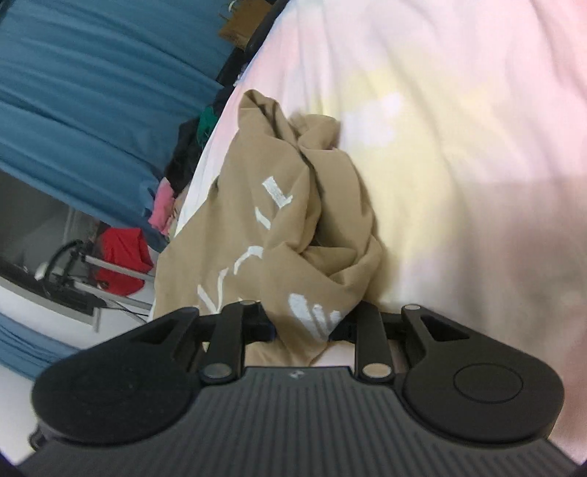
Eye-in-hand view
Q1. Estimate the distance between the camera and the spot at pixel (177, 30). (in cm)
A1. 108.8 centimeters

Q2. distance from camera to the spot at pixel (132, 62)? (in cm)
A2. 105.0 centimeters

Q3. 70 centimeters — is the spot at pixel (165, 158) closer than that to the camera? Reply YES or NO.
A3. NO

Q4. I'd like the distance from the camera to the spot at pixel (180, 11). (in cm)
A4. 105.0 centimeters

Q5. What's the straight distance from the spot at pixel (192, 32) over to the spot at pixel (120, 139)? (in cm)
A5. 69.7 centimeters

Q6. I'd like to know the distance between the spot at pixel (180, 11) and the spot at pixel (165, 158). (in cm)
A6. 86.6 centimeters

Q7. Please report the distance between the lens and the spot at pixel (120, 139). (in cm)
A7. 116.6 centimeters

